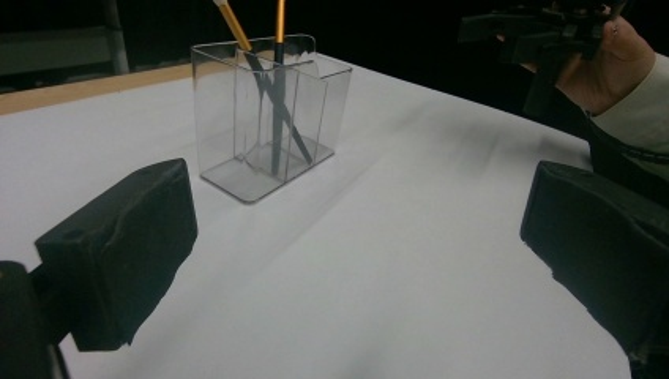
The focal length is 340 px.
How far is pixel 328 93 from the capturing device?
28.2cm

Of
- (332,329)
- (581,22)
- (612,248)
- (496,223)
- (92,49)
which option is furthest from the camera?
(92,49)

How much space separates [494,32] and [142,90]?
1.319 ft

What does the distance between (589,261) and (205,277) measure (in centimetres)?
18.2

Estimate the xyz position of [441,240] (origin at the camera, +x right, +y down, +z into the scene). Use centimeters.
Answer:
(8.2, 4.0, 26.0)

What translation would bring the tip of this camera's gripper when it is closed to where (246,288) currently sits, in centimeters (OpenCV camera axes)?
(-6.0, 5.0, 8.2)

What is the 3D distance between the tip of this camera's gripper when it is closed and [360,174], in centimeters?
21.1

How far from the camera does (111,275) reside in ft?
0.17

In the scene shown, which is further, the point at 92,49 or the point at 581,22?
the point at 92,49

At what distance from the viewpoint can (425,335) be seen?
0.19m

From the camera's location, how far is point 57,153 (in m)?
0.27

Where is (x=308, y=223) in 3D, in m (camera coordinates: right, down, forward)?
(-0.018, 0.026, 0.252)

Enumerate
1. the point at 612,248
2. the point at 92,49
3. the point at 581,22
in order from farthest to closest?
the point at 92,49 → the point at 581,22 → the point at 612,248

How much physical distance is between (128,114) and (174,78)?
0.580 ft

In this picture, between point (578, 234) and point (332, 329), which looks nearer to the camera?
point (578, 234)

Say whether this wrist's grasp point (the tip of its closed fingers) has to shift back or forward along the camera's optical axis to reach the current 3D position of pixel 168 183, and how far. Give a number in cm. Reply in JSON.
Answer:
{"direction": "back", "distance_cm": 4.5}

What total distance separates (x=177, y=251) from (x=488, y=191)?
326 millimetres

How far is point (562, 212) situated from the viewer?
75mm

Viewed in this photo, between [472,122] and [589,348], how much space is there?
36.7cm

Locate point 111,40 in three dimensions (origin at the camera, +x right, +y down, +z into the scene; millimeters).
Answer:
(-980, -657, 1498)

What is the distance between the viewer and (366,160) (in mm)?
349

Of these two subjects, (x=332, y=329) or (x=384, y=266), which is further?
(x=384, y=266)

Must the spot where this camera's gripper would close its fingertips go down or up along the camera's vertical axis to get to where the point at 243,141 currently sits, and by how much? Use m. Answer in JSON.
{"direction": "up", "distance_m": 0.039}

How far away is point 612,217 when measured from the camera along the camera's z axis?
0.07 metres

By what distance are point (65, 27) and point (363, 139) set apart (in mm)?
1635

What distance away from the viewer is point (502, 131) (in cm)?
49.4

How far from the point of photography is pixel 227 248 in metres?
0.22
